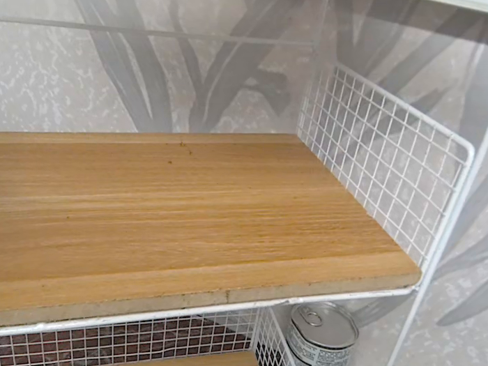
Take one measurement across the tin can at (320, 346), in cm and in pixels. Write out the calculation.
True span ≈ 6.7 cm
Endpoints: (287, 341), (350, 351)
Span in pixels = sqrt((350 - 287)^2 + (351 - 341)^2) = 64 px
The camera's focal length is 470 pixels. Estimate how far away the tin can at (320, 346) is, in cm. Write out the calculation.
Distance from the camera = focal length * true span / span in pixels = 470 * 6.7 / 64 = 49.2 cm
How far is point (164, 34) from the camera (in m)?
0.496
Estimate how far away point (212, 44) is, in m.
0.482
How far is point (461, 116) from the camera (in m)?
0.415
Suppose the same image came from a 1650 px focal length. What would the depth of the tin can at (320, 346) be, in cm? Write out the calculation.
Distance from the camera = focal length * true span / span in pixels = 1650 * 6.7 / 64 = 172.7 cm
